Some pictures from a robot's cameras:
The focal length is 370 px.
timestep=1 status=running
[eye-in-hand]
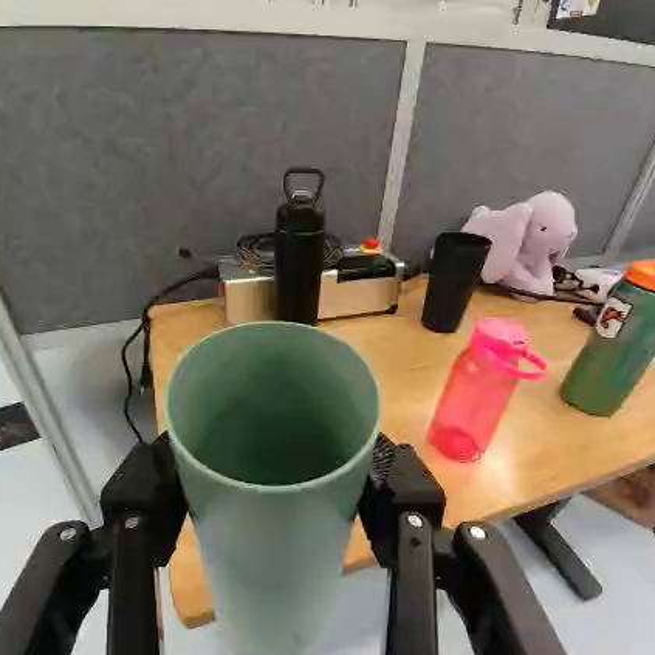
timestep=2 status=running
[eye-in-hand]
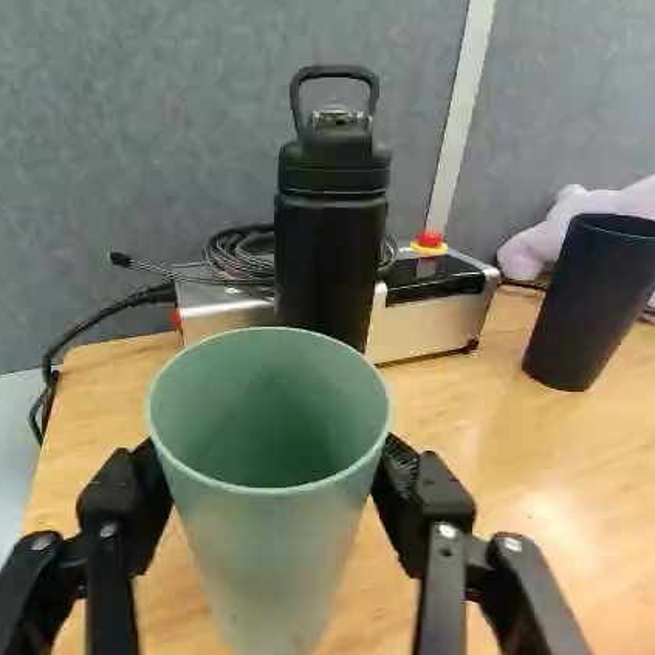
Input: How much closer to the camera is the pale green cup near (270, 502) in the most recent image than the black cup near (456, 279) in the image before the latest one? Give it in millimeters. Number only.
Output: 534
